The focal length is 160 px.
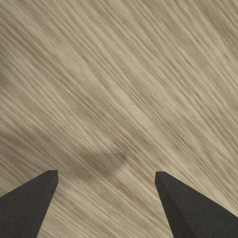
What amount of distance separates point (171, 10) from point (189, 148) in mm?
111

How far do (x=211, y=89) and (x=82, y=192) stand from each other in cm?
14.7

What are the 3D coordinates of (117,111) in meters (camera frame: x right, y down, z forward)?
(-0.002, -0.006, 0.136)

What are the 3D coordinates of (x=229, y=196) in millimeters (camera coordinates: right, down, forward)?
(106, 75, 162)

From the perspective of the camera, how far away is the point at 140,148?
14.5cm

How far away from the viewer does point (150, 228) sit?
16.9cm

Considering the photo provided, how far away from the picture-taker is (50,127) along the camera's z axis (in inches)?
5.41

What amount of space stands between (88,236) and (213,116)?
0.562 feet

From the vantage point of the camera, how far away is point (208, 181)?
0.513ft

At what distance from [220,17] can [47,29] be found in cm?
12.6

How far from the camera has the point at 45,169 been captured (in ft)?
0.484

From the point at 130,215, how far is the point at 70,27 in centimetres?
17.8

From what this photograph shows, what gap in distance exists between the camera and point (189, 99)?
13.6 centimetres

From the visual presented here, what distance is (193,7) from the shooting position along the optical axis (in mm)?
119

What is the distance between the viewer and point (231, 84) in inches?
5.27

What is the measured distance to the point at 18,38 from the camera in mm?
119

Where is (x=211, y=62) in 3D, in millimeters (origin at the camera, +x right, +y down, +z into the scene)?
(72, -44, 129)
